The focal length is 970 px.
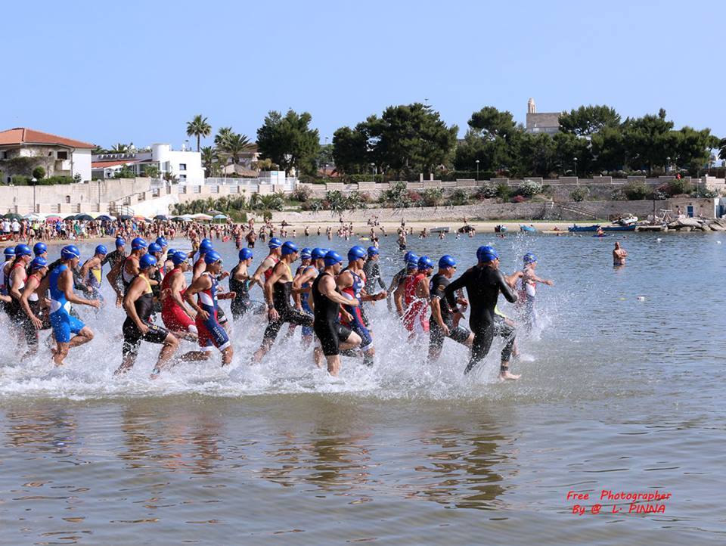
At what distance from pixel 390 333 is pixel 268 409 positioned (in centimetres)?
367

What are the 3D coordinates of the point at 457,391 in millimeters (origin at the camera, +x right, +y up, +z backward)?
(1183, -1487, -12227)

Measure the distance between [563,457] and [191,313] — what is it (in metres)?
5.32

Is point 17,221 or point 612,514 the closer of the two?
point 612,514

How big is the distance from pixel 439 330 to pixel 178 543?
643 cm

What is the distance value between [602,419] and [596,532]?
380 centimetres

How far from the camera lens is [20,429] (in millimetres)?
10359

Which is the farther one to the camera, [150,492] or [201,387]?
[201,387]

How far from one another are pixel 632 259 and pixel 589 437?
38.7 meters

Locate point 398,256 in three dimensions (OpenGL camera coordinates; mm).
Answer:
(1901, 861, -51500)

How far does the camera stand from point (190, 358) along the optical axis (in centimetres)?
1220

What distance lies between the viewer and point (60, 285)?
497 inches

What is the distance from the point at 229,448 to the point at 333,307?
274 cm

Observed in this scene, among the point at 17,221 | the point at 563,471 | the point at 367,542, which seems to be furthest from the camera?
the point at 17,221

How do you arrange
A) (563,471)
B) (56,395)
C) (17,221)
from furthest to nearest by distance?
1. (17,221)
2. (56,395)
3. (563,471)

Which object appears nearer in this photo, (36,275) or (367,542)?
(367,542)

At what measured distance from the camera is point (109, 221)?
6575 centimetres

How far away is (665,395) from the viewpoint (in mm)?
12281

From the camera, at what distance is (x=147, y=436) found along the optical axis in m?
10.1

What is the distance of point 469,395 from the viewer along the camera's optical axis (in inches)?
472

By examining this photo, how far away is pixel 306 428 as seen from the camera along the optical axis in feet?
34.2

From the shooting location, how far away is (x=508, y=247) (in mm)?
62125

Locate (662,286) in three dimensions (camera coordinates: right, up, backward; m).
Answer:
(9.37, -0.44, -30.42)
